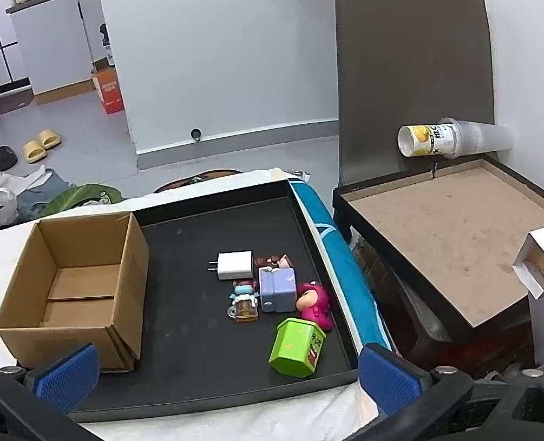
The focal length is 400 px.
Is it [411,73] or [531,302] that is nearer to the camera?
[531,302]

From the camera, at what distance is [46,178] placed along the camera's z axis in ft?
5.308

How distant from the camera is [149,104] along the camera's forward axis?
1.550 metres

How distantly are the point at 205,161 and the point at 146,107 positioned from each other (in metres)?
0.340

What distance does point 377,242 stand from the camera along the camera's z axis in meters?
0.598

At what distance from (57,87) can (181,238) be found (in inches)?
95.75

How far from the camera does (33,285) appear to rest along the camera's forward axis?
478mm

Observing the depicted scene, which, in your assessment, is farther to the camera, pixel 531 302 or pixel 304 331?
pixel 304 331

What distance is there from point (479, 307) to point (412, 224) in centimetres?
19.9

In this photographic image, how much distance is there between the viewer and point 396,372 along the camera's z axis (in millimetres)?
101

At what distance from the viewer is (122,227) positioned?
1.774ft

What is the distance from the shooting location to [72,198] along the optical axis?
151.6 centimetres

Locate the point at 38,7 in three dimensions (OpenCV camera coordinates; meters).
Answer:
(-1.451, -1.426, 2.026)

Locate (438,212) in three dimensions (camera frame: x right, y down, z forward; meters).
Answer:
(0.298, -0.019, 0.682)

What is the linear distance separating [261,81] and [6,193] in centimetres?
108.6

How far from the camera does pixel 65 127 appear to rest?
6.780ft

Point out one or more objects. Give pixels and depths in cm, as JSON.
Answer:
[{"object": "green box", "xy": [297, 348], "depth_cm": 41.3}, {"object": "black tray", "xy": [205, 394], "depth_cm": 42.0}, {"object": "empty cardboard box", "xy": [74, 289], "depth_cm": 53.5}, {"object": "dark open case", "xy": [455, 236], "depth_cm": 62.6}, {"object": "toppled cup", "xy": [433, 140], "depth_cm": 74.2}, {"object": "white charger", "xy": [236, 265], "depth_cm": 54.4}]

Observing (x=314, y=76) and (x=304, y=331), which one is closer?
(x=304, y=331)
